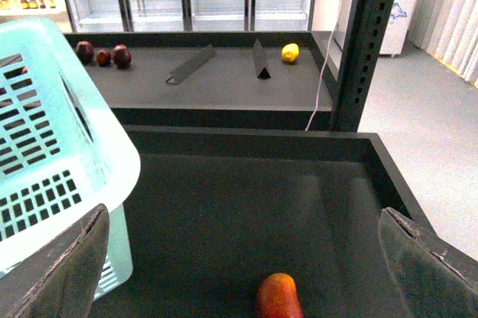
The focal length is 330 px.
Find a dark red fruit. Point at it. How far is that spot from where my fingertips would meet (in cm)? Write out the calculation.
Where the fingertips would meet: pixel (242, 218), depth ≈ 10.0 cm
Dark red fruit: pixel (122, 57), depth ≈ 131.2 cm
Forward = object depth − fingertip depth = 131.2 − 10.0 = 121.2 cm
Right of the fingertips ≈ -38.7 cm
Down from the fingertips ≈ -37.0 cm
Distance = √(forward² + right² + down²) = √(121.2² + (-38.7)² + (-37.0)²) = 132.5 cm
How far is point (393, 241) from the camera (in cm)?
9.2
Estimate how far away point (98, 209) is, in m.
0.09
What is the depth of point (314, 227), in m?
0.63
